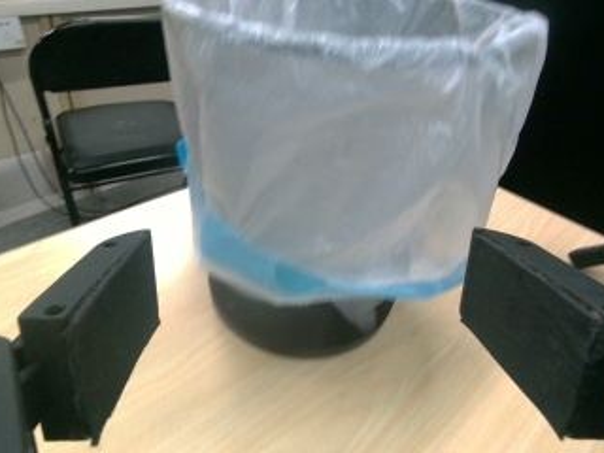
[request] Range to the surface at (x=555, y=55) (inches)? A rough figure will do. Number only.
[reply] 44
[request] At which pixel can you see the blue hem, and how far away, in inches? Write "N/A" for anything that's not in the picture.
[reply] (x=267, y=270), 10 inches
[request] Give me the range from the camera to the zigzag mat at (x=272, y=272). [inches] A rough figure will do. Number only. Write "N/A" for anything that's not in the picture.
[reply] N/A
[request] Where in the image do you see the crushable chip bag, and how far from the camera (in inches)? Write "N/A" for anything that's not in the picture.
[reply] N/A
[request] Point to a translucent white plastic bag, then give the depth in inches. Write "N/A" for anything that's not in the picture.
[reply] (x=342, y=142), 8 inches
